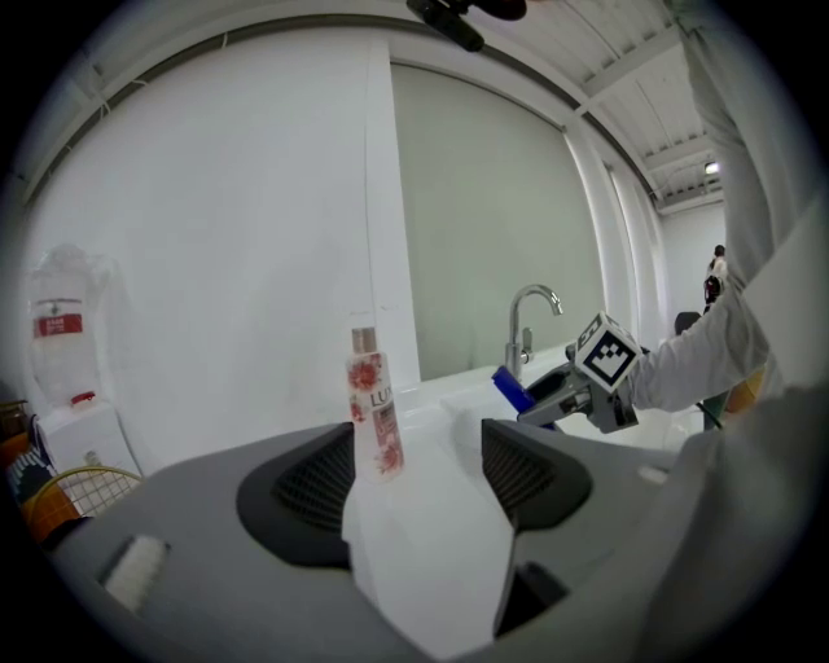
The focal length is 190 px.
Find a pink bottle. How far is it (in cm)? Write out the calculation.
Location: (373, 408)
Edges: (349, 405), (393, 399)
Size in pixels = √((393 − 349)² + (405 − 399)²) = 44 px
Physical size ≈ 5.6 cm
Depth = focal length × physical size / size in pixels = 190 × 5.6 / 44 = 24.2 cm
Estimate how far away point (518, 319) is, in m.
0.494
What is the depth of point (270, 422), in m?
0.366
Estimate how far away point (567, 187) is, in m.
0.919
